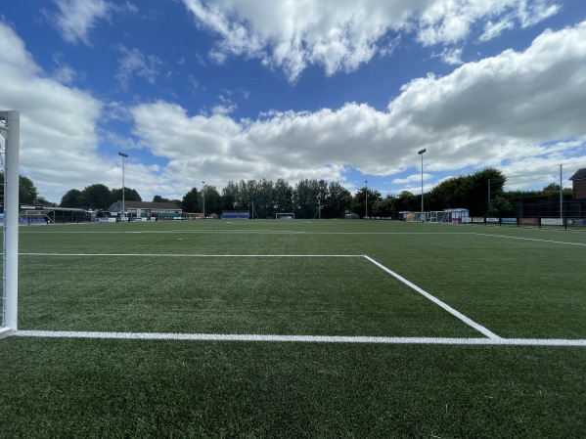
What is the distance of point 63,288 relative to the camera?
16.6ft

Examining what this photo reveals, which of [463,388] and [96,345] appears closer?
[463,388]

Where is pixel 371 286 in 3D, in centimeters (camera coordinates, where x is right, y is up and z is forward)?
(149, -129, 535)

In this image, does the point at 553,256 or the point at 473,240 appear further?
the point at 473,240

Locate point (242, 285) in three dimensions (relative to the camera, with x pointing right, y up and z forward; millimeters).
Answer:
(-991, -1281, 5460)

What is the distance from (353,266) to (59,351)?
20.0ft

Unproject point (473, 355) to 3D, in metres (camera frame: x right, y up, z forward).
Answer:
(1.77, -1.33, 2.74)

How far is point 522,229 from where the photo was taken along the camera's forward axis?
25014 millimetres

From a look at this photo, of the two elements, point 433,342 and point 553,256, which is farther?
point 553,256

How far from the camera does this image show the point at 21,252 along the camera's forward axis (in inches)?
363

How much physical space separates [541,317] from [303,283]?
3.63 m

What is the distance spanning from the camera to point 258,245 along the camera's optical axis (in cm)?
1202

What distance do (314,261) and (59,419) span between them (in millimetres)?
6665

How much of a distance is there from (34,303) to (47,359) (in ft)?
7.31

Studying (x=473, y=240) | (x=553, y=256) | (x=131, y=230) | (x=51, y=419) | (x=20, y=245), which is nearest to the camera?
(x=51, y=419)

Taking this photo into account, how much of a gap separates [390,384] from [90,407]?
2245 millimetres

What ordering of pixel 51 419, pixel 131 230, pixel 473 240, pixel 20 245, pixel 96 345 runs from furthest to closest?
pixel 131 230 → pixel 473 240 → pixel 20 245 → pixel 96 345 → pixel 51 419

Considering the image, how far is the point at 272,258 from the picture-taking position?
8.65m

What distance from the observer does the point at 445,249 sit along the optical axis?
10983mm

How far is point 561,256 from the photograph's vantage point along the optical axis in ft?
29.5

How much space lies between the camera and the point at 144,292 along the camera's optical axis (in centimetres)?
488

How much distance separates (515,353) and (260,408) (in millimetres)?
2547

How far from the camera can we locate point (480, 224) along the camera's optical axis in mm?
38709
